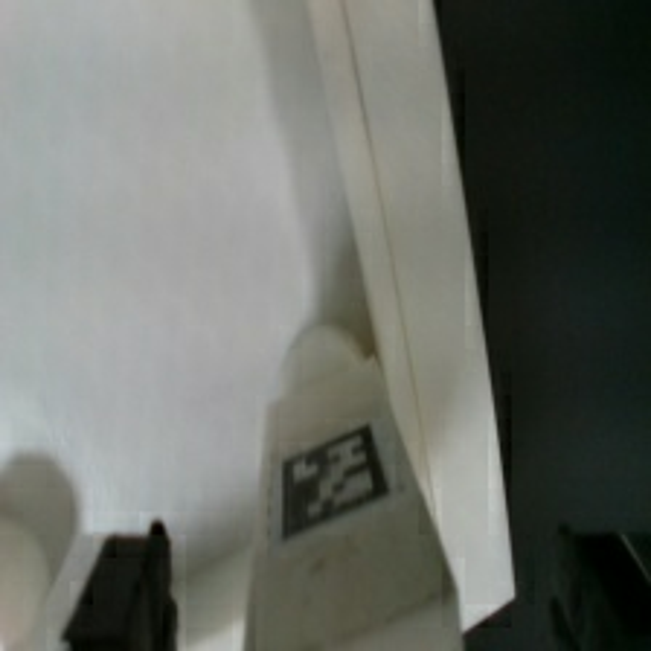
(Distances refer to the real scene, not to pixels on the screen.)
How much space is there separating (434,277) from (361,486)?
0.048m

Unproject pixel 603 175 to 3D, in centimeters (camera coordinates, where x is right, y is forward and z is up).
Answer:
(8.9, 15.0, 2.7)

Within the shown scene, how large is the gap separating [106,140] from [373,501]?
10.1cm

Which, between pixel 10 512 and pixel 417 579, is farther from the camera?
pixel 10 512

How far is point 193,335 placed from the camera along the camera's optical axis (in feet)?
0.475

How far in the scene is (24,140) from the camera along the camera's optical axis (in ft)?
0.433

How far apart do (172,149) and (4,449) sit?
77 millimetres

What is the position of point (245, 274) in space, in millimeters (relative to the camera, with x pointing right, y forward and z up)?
(-26, 143, 8)

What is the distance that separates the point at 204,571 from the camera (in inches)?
6.13

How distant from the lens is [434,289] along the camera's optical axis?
4.85 inches

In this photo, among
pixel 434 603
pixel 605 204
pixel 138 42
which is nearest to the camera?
pixel 434 603

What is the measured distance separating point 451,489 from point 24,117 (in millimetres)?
136

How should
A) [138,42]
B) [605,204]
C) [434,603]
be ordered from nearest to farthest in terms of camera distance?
[434,603]
[138,42]
[605,204]

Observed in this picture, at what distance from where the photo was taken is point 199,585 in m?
0.152

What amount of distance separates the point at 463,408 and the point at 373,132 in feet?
0.166

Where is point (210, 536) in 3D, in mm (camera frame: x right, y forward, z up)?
(-40, 156, -41)

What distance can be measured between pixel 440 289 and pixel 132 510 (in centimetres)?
10.7

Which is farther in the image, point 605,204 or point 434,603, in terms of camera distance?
point 605,204

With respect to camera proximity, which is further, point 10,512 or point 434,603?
point 10,512

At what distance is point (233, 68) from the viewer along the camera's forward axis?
13.4 cm

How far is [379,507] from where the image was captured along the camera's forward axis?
3.24 inches

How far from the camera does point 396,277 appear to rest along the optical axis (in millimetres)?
122

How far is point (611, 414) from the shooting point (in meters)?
0.164
